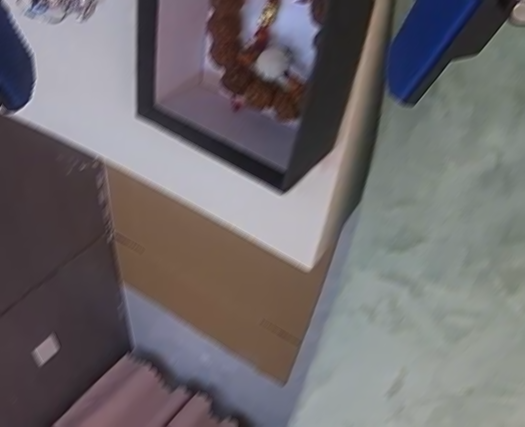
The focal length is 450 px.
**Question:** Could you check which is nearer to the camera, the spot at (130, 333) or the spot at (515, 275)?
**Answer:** The spot at (515, 275), I think.

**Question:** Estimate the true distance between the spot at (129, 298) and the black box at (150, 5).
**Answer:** It comes to 1.472 m.

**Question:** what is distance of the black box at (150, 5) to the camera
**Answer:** Close to 0.212 m.

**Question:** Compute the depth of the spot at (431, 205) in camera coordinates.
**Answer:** Around 0.247 m.

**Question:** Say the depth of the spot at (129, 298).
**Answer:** That's 1.556 m.

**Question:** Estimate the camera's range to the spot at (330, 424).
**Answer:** 0.439 m or so.

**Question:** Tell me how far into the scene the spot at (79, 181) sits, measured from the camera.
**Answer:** Roughly 1.146 m from the viewpoint.

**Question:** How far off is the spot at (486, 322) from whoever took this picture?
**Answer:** Depth: 0.261 m.

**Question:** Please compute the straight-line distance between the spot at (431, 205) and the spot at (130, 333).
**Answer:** Just about 1.674 m.

